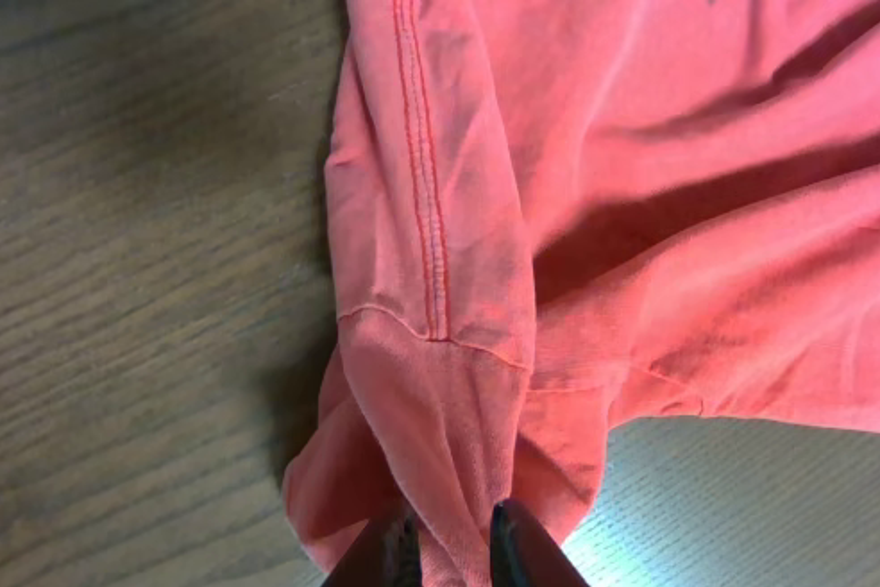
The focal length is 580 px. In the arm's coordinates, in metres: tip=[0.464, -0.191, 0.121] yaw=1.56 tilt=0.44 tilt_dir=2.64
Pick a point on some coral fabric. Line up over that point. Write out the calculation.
Coral fabric: pixel (675, 195)
Spot straight below the gripper: (390, 410)
Error right in the picture ≈ 0.118 m
Error up in the picture ≈ 0.075 m
Picture right, in the arm's axes = (cos(yaw), sin(yaw)) = (cos(1.56), sin(1.56)) = (0.011, 1.000)
Picture up, in the arm's axes = (-sin(yaw), cos(yaw)) = (-1.000, 0.011)
Move = error right * picture right + error up * picture up = 0.118 * (0.011, 1.000) + 0.075 * (-1.000, 0.011) = (-0.074, 0.119) m
New position = tip + move = (0.464, -0.191) + (-0.074, 0.119) = (0.390, -0.072) m
Distance to move = sqrt((-0.074)^2 + 0.119^2) = 0.140 m
Lined up before the move (within 0.02 m)? 0.140 >= 0.02, so no
